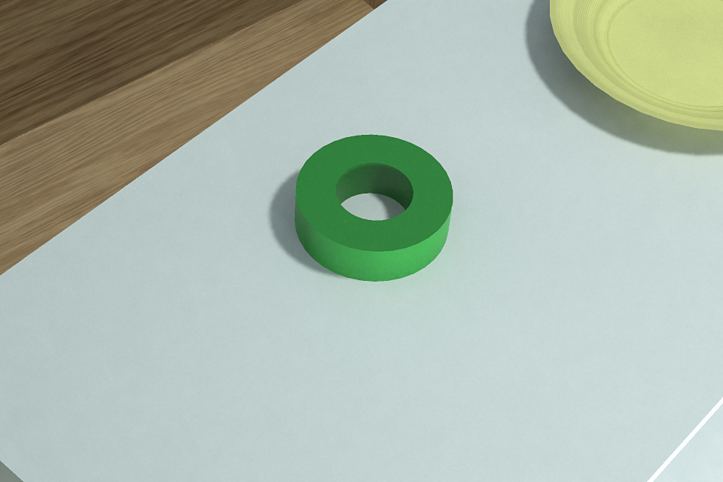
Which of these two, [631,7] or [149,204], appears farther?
[631,7]

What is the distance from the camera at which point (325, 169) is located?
62.0cm

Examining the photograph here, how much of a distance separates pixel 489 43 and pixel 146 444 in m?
0.268

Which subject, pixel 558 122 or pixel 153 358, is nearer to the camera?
pixel 153 358

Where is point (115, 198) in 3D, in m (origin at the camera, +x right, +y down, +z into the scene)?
(-0.104, -0.018, 0.629)

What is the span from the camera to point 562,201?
642 millimetres

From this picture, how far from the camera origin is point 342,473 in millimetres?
548

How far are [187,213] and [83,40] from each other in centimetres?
206.0

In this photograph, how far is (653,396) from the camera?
57.8 cm

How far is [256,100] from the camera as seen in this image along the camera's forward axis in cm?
67.1

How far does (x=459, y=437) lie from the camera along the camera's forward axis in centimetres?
56.1

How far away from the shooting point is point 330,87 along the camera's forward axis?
67.9 cm

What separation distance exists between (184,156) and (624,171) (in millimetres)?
192

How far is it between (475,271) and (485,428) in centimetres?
7.7

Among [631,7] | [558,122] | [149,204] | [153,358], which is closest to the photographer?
[153,358]

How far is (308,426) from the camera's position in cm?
56.1

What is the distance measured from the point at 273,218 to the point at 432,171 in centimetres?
7.0

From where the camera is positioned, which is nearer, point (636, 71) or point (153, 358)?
point (153, 358)

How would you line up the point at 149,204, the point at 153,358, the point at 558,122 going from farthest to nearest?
1. the point at 558,122
2. the point at 149,204
3. the point at 153,358

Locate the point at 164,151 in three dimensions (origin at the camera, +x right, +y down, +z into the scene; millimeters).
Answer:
(-164, -74, 1245)

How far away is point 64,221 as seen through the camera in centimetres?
118.9

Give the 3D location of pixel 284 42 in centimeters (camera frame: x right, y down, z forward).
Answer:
(-6.9, -17.8, 134.0)

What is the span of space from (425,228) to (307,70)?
0.122 metres
